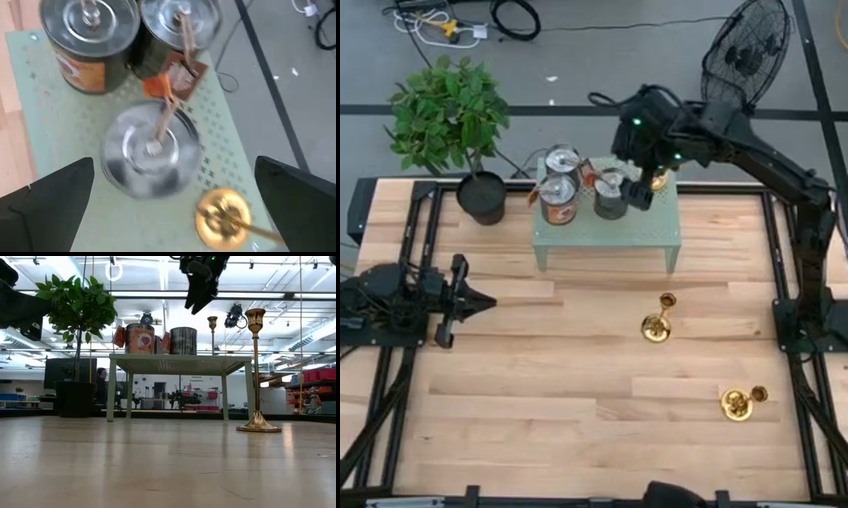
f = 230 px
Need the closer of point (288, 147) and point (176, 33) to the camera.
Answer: Point (176, 33) is nearer the lens.
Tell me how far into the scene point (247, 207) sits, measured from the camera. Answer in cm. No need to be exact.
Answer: I'd say 27 cm.
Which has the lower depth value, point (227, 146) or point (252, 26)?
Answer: Point (227, 146) is closest.
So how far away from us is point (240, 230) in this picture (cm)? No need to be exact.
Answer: Point (240, 230) sits about 25 cm away.
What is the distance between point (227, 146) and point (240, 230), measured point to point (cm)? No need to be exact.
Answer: 9 cm
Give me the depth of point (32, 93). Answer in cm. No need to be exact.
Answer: Approximately 24 cm.
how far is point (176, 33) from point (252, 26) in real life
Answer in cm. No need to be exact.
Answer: About 162 cm.
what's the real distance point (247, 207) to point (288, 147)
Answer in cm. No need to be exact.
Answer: About 136 cm.
